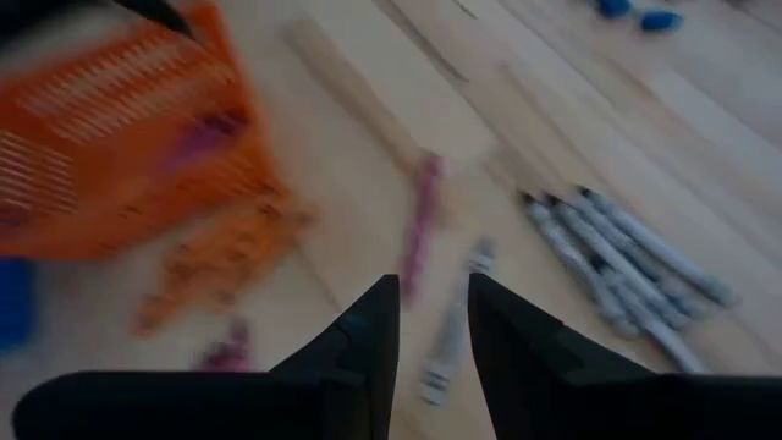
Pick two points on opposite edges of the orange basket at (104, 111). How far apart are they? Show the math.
True size ~ 12.2 cm
Edge pixels: (86, 54), (148, 236)
Size in pixels = sqrt((148 - 86)**2 + (236 - 54)**2) = 192 px
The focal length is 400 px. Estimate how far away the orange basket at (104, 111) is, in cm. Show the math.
Depth = focal length * true size / size in pixels = 400 * 12.2 / 192 = 25.4 cm
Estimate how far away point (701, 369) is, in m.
0.183
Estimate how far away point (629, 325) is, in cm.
19.4
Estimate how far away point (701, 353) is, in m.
0.192
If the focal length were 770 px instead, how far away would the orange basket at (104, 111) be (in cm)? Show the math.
Depth = focal length * true size / size in pixels = 770 * 12.2 / 192 = 48.9 cm
